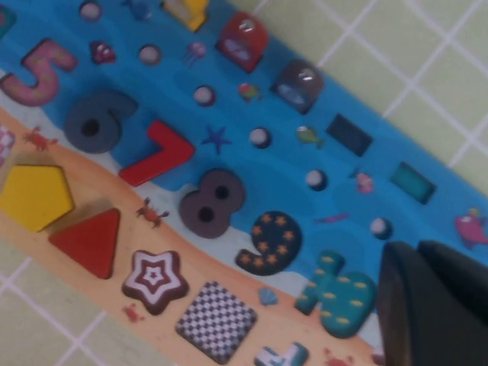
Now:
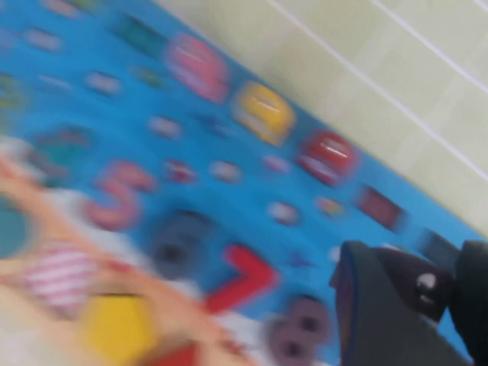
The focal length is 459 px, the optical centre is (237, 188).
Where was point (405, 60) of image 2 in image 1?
out of view
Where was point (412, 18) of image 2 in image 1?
out of view
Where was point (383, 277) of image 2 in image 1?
on the gripper
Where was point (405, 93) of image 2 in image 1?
out of view
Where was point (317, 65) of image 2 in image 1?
out of view
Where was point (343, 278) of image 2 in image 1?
on the gripper
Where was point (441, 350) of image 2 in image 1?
on the gripper
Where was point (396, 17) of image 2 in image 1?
out of view
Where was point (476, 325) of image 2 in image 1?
on the gripper
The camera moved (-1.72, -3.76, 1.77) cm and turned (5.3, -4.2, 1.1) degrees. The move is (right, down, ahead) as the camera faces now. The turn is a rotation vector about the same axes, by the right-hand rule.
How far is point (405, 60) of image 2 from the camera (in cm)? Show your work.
Same point in image 1: out of view, so can't triangulate
Depth ≈ 25.8 cm
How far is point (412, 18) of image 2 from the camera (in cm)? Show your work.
Same point in image 1: out of view, so can't triangulate
Depth ≈ 26.1 cm
